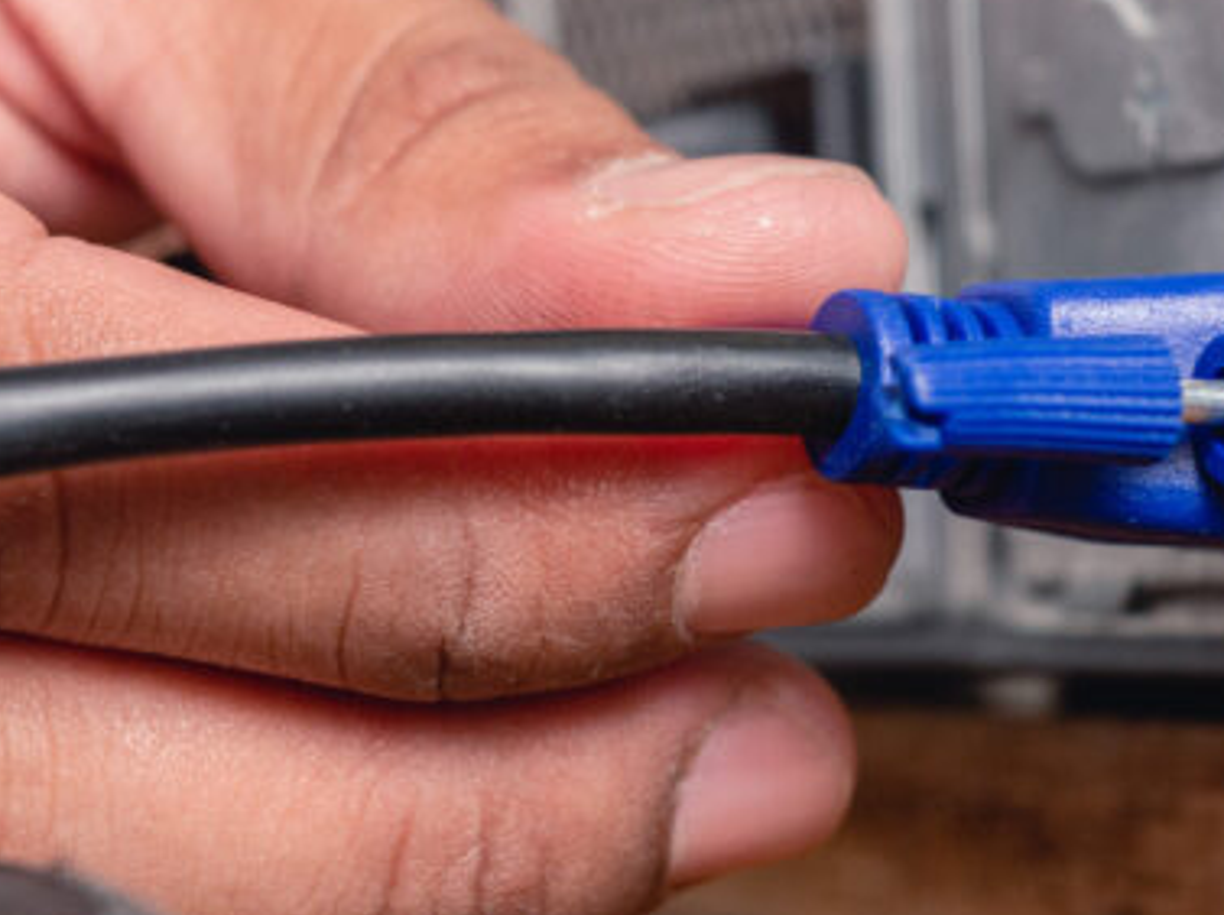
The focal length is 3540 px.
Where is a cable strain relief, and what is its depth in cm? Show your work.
Location: (881, 394)
Edges: (874, 481), (926, 296)
Size in pixels = sqrt((926 - 874)**2 + (481 - 296)**2) = 192 px
Real size ~ 1.1 cm
Distance from the camera = focal length * real size / size in pixels = 3540 * 1.1 / 192 = 20.3 cm
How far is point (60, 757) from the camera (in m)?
0.22
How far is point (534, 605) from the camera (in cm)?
21.2
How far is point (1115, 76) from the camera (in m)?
0.25
